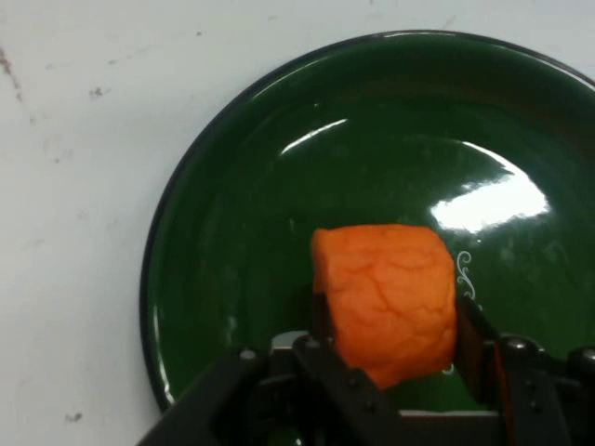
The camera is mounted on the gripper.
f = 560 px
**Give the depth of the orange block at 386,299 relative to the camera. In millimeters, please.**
Somewhere near 178 millimeters.

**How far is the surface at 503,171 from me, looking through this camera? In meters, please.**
Close to 0.260 meters.

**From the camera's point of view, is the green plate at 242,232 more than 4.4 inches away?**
yes

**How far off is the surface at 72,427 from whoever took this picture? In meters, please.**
I'd say 0.251 meters.

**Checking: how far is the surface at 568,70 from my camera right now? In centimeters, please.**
24.4 centimeters from the camera.

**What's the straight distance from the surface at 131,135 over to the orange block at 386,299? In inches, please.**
Estimated: 6.8 inches.

